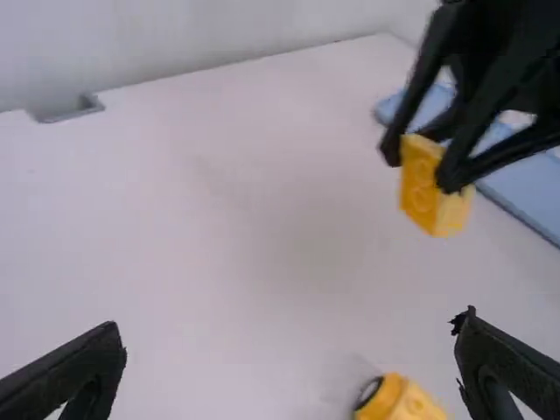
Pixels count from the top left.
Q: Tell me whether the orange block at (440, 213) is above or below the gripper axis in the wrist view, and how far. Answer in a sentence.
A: Aligning the fingers with the orange block at (440, 213), as seen in the wrist camera, takes a vertical move of 0.3 centimetres up.
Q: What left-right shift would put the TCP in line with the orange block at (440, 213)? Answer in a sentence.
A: The left/right displacement of the orange block at (440, 213) relative to the tool tip is 7.1 centimetres right.
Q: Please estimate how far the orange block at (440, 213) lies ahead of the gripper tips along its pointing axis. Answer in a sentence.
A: Projected onto the approach axis, the distance from the fingertips to the orange block at (440, 213) comes to 7.2 centimetres.
